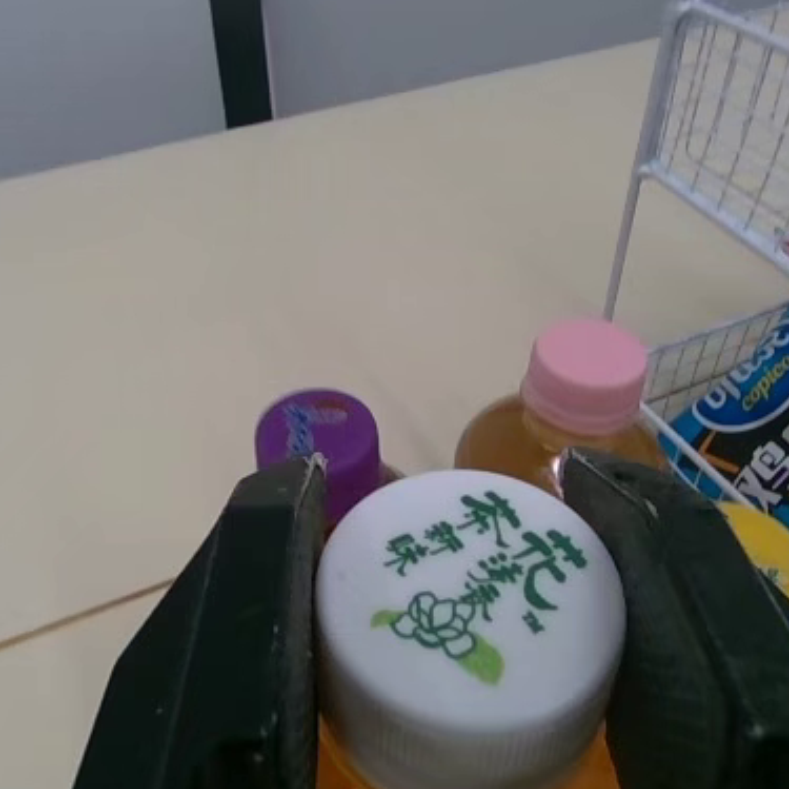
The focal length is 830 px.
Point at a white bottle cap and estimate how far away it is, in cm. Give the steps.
Pixel: (466, 594)
Edges: (320, 646), (619, 646)
Size in the image = 619 − 320 = 299 px
Actual size ≈ 2.7 cm
Depth = focal length × actual size ÷ size in the image = 830 × 2.7 ÷ 299 = 7.5 cm
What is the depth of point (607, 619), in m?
0.076
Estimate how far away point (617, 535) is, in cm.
8.3
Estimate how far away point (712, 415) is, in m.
0.319
